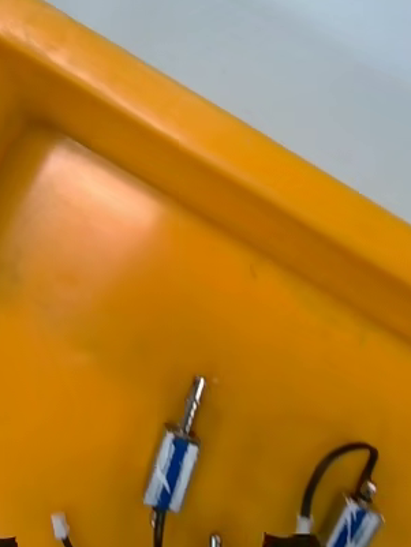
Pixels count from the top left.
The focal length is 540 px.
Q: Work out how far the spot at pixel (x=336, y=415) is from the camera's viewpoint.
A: 22.4 centimeters
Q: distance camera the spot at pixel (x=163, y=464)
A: 20.3 centimeters
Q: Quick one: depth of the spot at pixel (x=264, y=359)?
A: 22.1 centimeters
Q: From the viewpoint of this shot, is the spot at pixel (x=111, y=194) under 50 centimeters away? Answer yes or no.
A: yes
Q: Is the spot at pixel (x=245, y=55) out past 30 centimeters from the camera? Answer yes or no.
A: no
